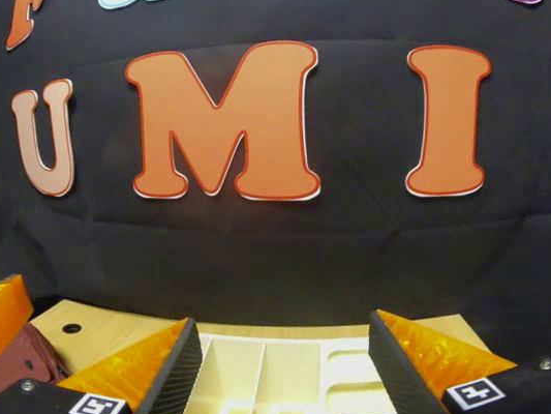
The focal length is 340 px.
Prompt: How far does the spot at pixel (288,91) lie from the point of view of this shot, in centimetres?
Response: around 52.6 cm

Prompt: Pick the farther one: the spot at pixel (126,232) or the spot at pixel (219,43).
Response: the spot at pixel (126,232)

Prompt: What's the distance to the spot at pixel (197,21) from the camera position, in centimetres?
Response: around 53.0 cm

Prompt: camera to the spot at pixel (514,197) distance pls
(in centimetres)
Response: around 55.0 cm

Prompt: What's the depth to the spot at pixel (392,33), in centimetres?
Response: around 48.1 cm

